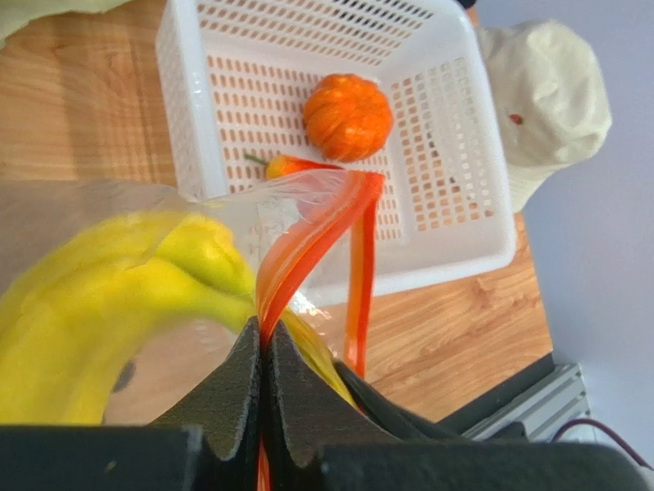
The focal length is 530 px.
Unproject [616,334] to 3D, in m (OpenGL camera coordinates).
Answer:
(0.402, -0.125, -0.785)

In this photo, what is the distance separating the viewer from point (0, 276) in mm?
296

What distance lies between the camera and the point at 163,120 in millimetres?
405

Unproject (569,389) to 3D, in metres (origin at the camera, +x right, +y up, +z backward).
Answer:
(0.349, -0.209, -0.803)

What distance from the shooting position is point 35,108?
13.22 inches

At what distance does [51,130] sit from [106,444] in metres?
0.364

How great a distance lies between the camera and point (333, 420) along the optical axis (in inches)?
3.22

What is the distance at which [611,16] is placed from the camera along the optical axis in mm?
735

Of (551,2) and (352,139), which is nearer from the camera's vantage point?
(352,139)

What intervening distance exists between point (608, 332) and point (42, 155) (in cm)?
76.2

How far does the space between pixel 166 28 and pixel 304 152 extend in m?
0.171

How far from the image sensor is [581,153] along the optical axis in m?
0.659

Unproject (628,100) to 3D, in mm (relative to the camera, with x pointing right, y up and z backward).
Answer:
(384, 185, -731)

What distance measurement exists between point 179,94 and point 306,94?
0.576 feet

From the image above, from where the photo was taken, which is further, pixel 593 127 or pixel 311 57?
pixel 593 127

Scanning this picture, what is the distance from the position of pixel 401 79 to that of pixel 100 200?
0.365m

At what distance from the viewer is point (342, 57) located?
21.49 inches

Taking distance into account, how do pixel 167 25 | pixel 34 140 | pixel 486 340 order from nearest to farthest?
pixel 34 140, pixel 167 25, pixel 486 340

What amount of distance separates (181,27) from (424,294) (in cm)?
39.7

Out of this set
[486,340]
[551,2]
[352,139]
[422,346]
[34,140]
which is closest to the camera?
[34,140]

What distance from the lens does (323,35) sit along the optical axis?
0.499m

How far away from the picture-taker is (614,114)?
0.742 m

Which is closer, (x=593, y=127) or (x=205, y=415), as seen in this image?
(x=205, y=415)
